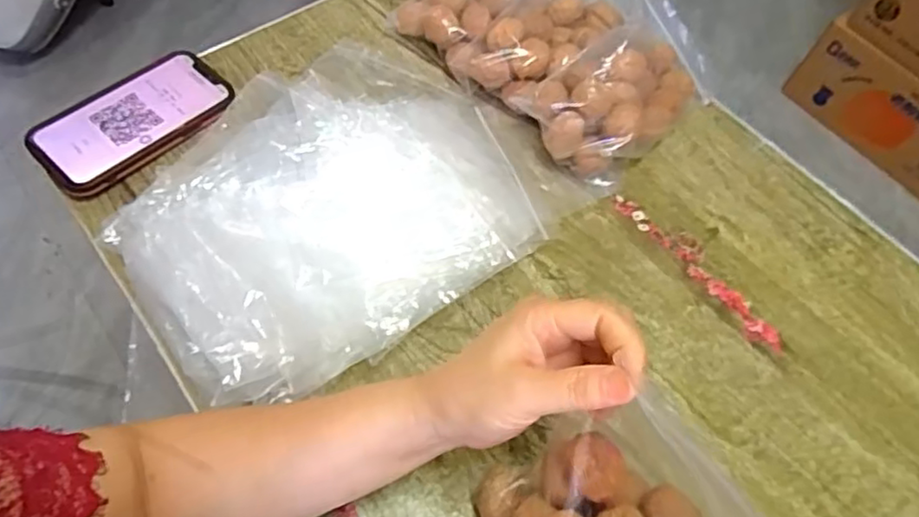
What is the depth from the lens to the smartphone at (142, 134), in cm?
55.1
